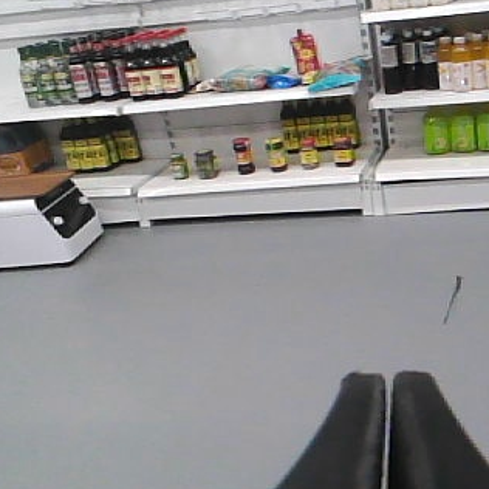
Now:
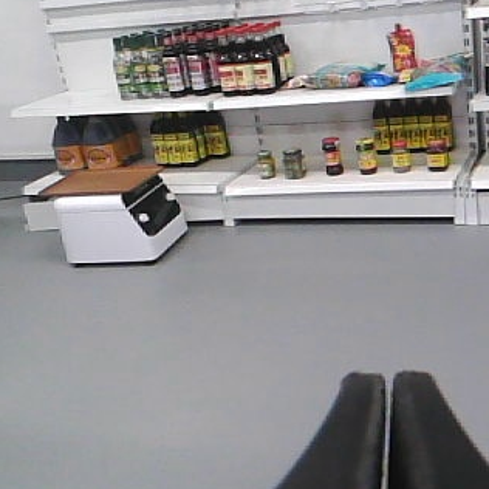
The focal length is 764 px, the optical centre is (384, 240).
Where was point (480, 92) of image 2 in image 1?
[380, 91]
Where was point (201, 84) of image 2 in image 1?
[110, 90]
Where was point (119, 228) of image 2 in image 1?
[34, 231]
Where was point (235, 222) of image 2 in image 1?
[151, 222]
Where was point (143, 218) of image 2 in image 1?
[57, 222]
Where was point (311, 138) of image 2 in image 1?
[222, 139]
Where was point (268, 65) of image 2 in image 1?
[175, 70]
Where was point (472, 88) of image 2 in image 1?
[373, 88]
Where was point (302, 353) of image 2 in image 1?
[220, 338]
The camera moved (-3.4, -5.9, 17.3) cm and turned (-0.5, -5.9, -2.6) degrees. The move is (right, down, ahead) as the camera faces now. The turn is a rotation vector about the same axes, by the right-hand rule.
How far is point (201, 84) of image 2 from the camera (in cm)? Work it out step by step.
Match in image 1: (110, 90)
Lens distortion: small
With the camera's turn undone = (110, 90) rotated by (0.5, 5.9, 2.6) degrees = (202, 78)
Disparity in y = 78 - 84 = -6 px, too small to triangulate
Estimated depth ≈ 294.2 cm
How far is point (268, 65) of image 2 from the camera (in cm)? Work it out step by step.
Match in image 1: (175, 70)
Lens distortion: small
With the camera's turn undone = (175, 70) rotated by (0.5, 5.9, 2.6) degrees = (265, 59)
Disparity in y = 59 - 65 = -6 px, too small to triangulate
Estimated depth ≈ 277.7 cm
